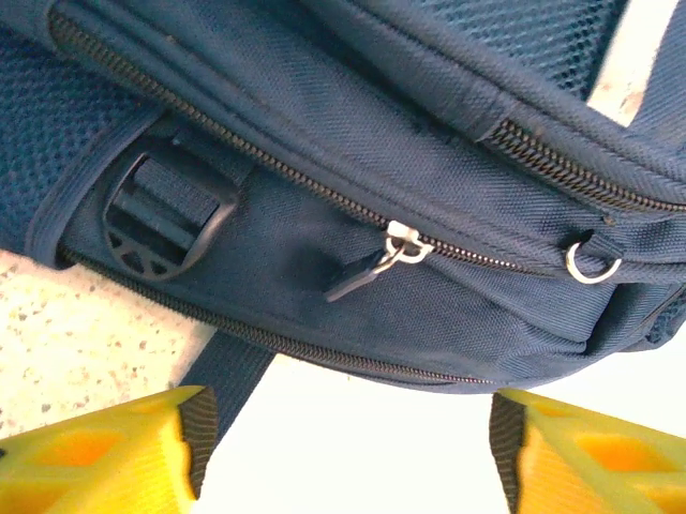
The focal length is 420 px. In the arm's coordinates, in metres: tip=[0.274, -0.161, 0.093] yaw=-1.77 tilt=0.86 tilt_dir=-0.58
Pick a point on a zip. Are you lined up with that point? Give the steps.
Zip: at (277, 343)
Going straight down, the gripper lands at: (268, 399)
Error right in the image ≈ -0.005 m (as if seen from straight overhead; perspective puts the point's pixel right of the landing spot)
Error up in the image ≈ 0.019 m
Image right, in the arm's axes = (cos(yaw), sin(yaw)) = (cos(-1.77), sin(-1.77)) = (-0.198, -0.980)
Image up, in the arm's axes = (-sin(yaw), cos(yaw)) = (0.980, -0.198)
Move = error right × image right + error up × image up = -0.005 × (-0.198, -0.980) + 0.019 × (0.980, -0.198) = (0.020, 0.001) m
Goal = tip + move = (0.274, -0.161) + (0.020, 0.001) = (0.294, -0.160) m
Length of the move = √(0.020² + 0.001²) = 0.02002 m
Lined up (within 0.02 m)? 0.02002 ≥ 0.02, so no
